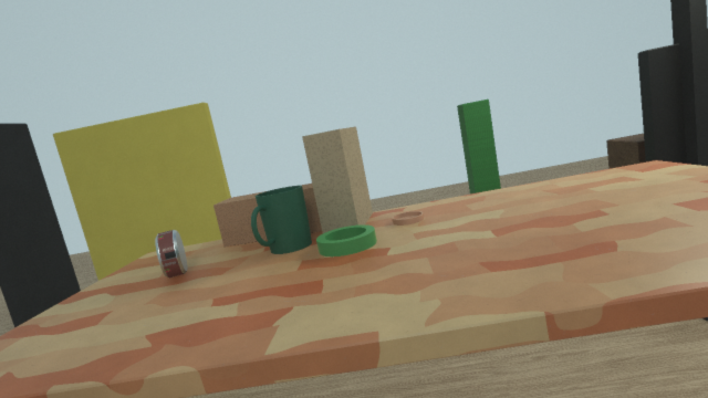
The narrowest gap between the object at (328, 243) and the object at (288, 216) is 1.5 inches.
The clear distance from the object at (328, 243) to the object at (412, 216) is 3.0 inches.
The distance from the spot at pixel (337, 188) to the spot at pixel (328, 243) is 5.9 inches.
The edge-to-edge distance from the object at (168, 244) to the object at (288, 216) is 5.3 inches.
